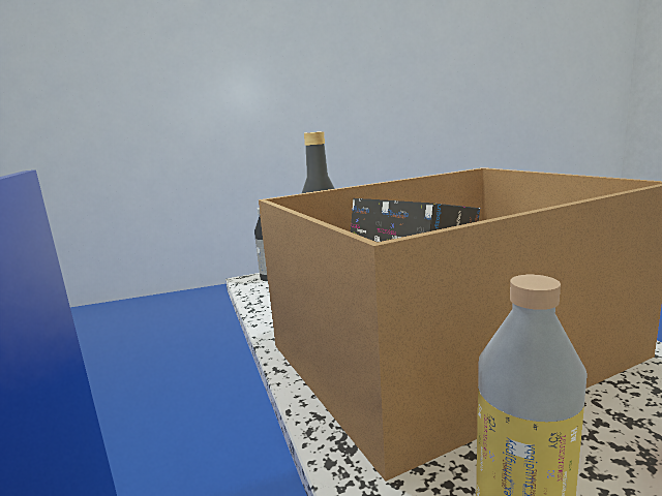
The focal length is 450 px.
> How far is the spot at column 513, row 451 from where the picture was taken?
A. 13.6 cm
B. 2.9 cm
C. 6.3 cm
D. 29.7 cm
D. 29.7 cm
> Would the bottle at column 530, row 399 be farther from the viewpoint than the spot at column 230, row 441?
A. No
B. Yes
A. No
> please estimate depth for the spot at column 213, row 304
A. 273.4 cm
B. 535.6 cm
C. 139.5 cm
A. 273.4 cm
